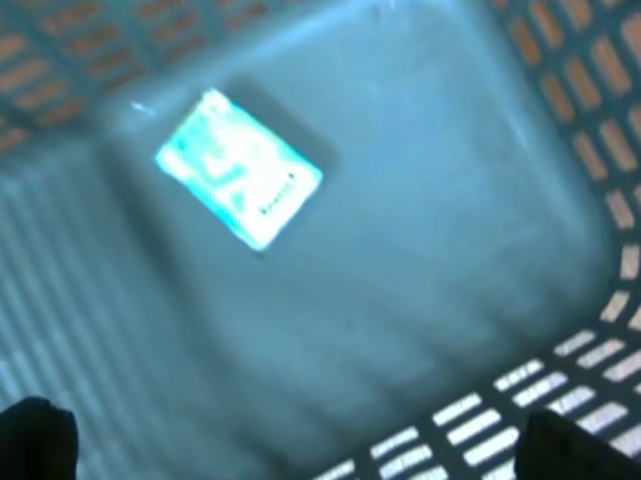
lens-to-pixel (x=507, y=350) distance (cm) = 33
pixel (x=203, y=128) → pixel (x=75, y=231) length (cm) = 9
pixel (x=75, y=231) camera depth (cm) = 32
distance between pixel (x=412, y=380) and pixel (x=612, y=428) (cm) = 12
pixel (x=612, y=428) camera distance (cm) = 23
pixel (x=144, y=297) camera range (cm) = 32
